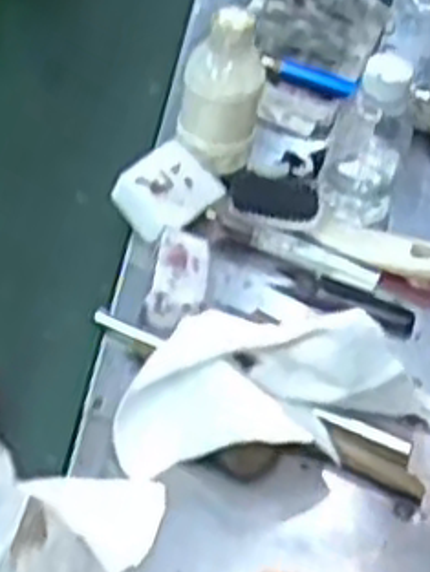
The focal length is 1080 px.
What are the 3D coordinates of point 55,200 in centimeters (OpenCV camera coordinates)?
(-12.8, -6.9, 86.2)

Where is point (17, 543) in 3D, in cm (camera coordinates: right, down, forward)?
(-9.2, 11.8, 51.0)

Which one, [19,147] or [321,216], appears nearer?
[321,216]

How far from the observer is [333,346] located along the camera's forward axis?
65.6 centimetres

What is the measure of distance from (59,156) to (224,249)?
199mm

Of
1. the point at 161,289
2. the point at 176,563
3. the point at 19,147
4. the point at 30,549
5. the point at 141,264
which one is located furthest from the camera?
the point at 19,147

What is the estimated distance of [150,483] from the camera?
0.65m

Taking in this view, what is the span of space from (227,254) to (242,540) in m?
0.23

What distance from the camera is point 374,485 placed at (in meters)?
0.67

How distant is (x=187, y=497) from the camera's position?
64.8 cm

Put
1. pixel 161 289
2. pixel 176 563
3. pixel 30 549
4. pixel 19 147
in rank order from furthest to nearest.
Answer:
pixel 19 147 → pixel 161 289 → pixel 176 563 → pixel 30 549

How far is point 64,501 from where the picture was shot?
2.080 feet

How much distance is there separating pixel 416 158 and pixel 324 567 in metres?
0.34

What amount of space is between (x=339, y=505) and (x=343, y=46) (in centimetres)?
44.4

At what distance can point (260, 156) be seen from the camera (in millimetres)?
878

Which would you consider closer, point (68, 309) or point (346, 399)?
point (346, 399)

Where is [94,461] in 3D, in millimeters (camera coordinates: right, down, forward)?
(-73, 105, 662)

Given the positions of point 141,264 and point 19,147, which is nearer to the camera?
point 141,264

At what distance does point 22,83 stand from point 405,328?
44.2 centimetres

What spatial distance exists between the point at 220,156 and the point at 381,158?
0.393 feet

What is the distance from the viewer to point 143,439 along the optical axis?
0.65m

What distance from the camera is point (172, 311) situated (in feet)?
2.36

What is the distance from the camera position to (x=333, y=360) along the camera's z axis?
2.166 feet
